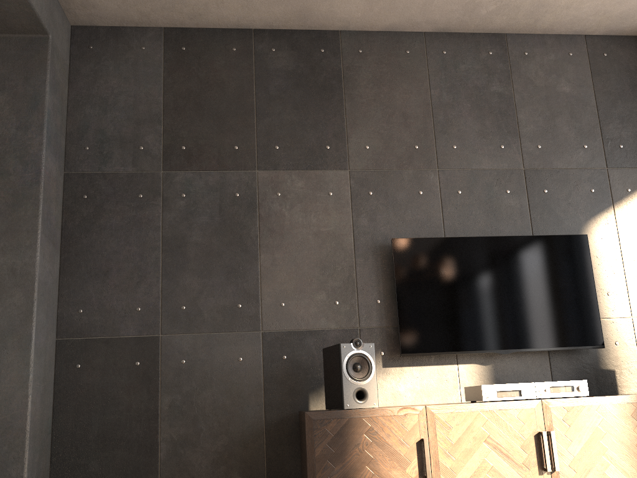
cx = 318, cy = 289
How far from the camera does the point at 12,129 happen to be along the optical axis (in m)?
3.06

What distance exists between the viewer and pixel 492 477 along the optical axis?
2.68 meters

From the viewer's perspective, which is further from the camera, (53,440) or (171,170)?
(171,170)

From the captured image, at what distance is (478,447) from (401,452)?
0.39 meters

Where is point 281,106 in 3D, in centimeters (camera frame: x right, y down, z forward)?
(-24, -119, 357)

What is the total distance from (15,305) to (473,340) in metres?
2.54

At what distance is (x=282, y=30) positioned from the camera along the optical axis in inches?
145

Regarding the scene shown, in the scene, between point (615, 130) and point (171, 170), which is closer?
point (171, 170)

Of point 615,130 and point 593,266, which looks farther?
point 615,130

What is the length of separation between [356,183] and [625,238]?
1804mm

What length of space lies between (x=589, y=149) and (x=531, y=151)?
1.35 feet

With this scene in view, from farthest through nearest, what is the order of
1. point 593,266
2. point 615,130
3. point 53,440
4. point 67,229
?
point 615,130
point 593,266
point 67,229
point 53,440

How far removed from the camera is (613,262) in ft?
11.7

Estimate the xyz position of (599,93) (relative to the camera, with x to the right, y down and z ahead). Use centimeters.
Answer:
(195, -136, 381)

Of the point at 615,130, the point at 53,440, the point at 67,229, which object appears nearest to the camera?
the point at 53,440

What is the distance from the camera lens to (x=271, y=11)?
3.52m

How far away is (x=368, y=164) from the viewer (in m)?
3.54

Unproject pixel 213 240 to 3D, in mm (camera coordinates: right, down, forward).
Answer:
(-641, -297, 3338)

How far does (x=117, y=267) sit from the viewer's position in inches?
128

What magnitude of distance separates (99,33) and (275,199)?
1.59 m

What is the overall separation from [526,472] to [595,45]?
302 centimetres

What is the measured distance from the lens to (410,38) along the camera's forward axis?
3.76 meters

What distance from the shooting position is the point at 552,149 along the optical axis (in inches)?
145
